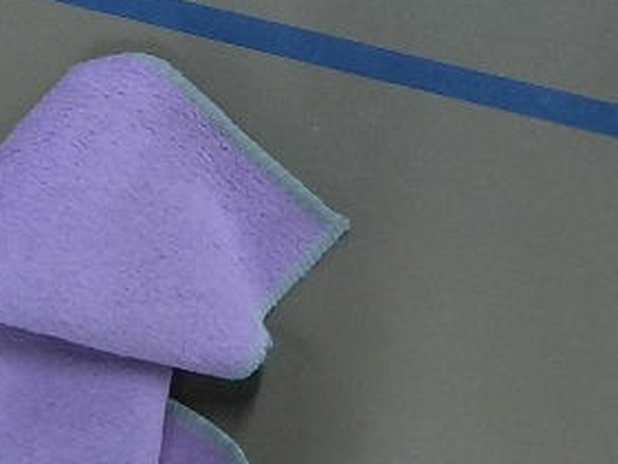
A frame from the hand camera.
Operator: How far does the camera sit from the spot at pixel <102, 1>? I need it in millimeters.
Robot: 329
Operator: What's the straight distance from the spot at pixel <495, 377> over to the spot at pixel <150, 324>? I need it in millimeters.
Robot: 110
Operator: Let me check the distance from the spot at pixel <102, 1> to the spot at pixel <328, 286>. I need it in millimeters.
Robot: 117
Operator: How far away from the viewer does the spot at pixel <155, 137> sit? I need it in millimeters.
Robot: 307
Operator: How far does the spot at pixel <495, 377> lie from the point of view of this shot? I need it in millimeters.
Robot: 319
